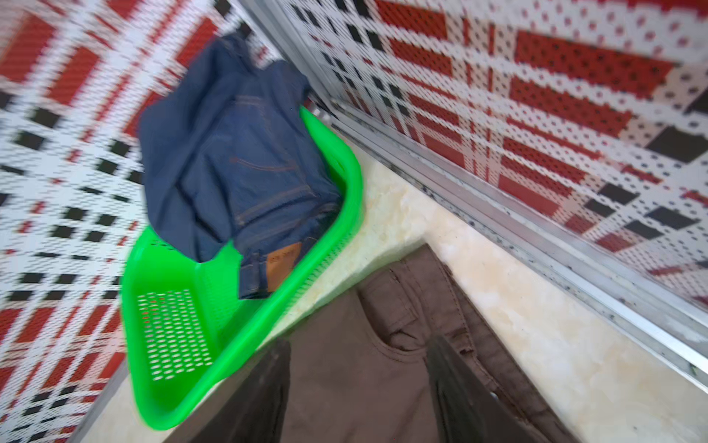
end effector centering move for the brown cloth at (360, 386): 0.1 inches right, 7.9 inches down.
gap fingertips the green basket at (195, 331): 15.8 inches.
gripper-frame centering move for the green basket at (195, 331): 9.9 inches left, 9.1 inches down.
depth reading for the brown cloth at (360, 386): 11.2 inches.
